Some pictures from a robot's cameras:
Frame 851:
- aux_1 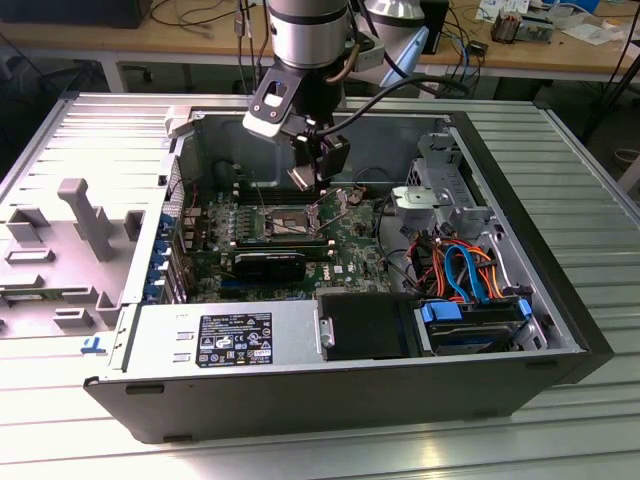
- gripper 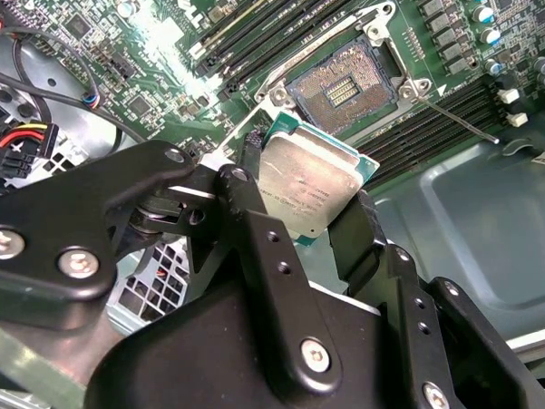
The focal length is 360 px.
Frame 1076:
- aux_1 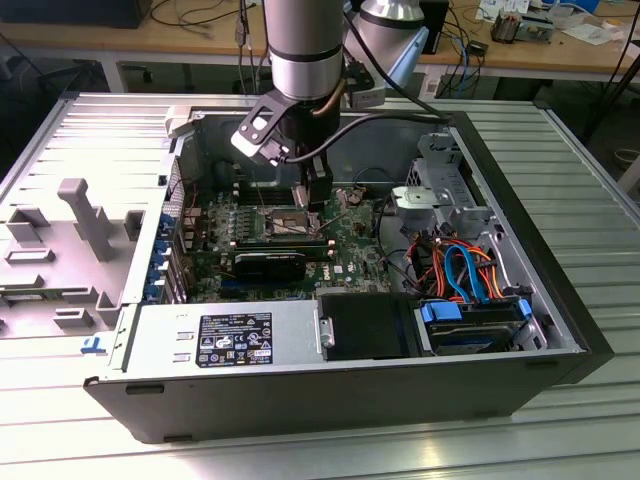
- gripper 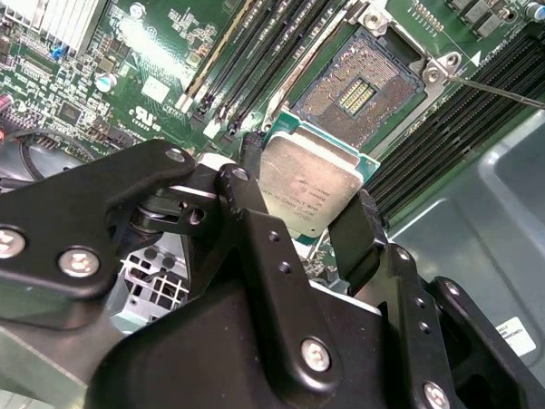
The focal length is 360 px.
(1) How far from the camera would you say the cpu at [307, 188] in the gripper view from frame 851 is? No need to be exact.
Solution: 15 cm
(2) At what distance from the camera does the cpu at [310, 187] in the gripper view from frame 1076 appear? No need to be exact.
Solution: 15 cm
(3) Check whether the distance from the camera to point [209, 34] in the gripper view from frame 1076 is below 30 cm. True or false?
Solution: true
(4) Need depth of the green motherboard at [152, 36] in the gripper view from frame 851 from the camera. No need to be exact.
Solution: 22 cm
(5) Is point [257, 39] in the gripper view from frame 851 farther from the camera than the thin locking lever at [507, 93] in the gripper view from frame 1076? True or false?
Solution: true
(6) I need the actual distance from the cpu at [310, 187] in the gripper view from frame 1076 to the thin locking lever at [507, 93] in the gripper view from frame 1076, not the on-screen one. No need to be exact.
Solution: 10 cm
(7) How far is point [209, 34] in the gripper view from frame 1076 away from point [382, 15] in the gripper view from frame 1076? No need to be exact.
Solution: 9 cm
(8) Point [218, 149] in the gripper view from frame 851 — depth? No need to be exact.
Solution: 27 cm
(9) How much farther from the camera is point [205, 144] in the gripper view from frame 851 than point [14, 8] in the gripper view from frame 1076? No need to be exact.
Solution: 9 cm
